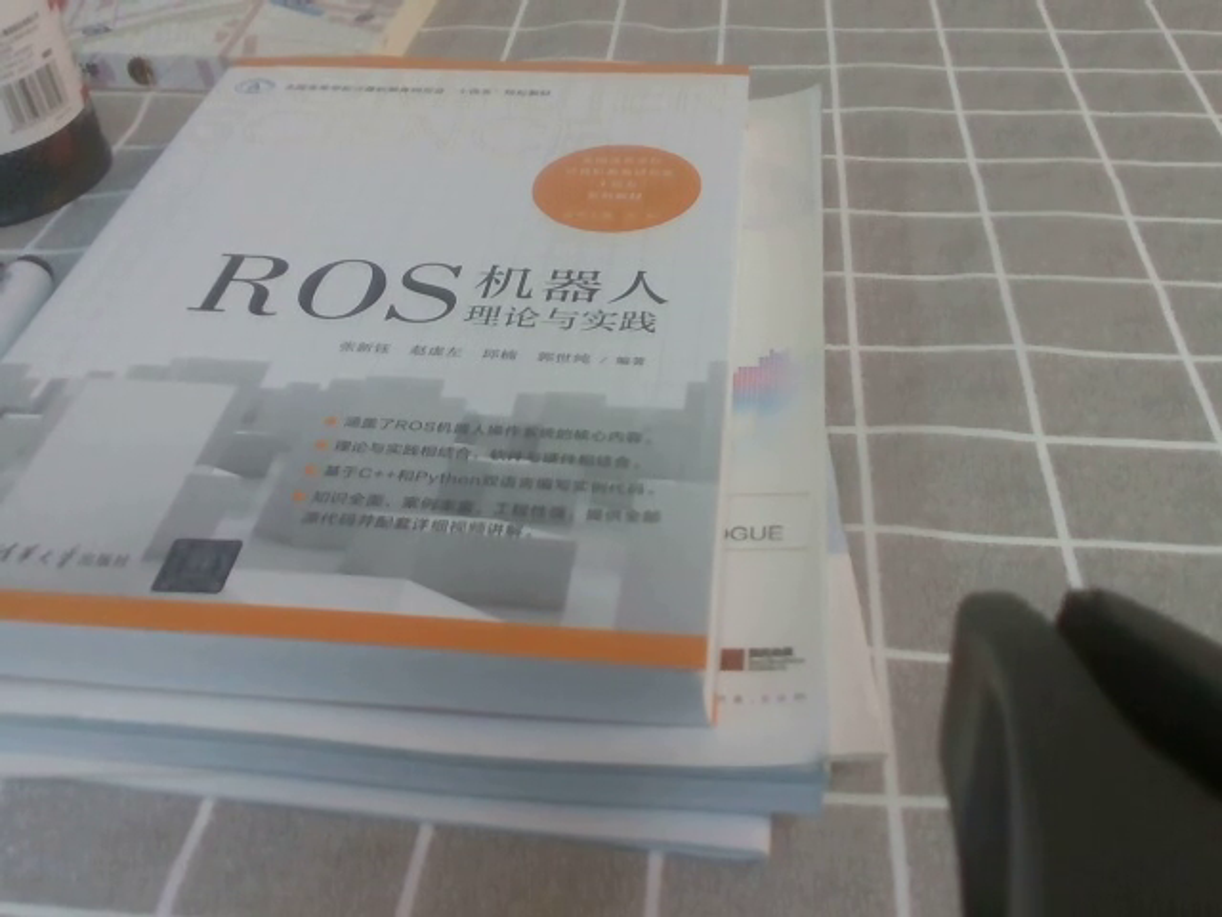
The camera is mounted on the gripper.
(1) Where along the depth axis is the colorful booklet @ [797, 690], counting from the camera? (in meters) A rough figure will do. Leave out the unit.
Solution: 0.24
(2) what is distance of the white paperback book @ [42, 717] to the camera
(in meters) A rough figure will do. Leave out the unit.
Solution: 0.25
